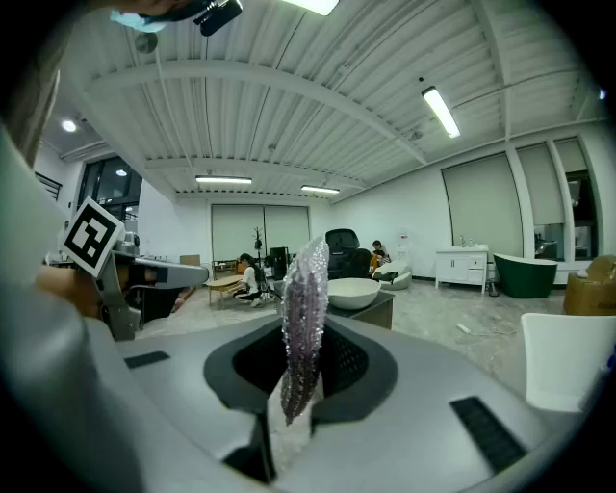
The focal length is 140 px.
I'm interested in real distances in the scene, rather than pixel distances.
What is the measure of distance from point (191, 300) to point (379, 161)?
5378mm

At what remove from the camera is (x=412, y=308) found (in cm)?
184.3

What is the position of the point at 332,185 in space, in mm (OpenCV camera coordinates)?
(825, -1817, 4336)

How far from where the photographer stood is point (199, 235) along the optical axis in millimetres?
3754

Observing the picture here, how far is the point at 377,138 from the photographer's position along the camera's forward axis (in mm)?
2155

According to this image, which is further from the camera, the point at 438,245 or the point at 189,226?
the point at 189,226

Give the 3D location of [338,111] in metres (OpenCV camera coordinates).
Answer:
(0.452, -1.860, 1.605)

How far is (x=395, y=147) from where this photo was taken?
7.834 ft

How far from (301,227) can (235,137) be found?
139.90 inches

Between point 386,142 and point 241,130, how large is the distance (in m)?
2.587

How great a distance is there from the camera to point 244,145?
223.3cm

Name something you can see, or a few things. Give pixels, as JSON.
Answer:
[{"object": "scrubber", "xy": [306, 309]}]

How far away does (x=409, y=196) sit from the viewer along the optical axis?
320.9cm

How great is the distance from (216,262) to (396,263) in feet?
16.178

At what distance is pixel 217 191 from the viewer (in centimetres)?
390.4

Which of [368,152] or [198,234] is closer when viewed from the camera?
[368,152]

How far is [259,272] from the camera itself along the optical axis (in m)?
2.403

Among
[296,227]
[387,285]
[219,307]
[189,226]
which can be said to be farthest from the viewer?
[296,227]
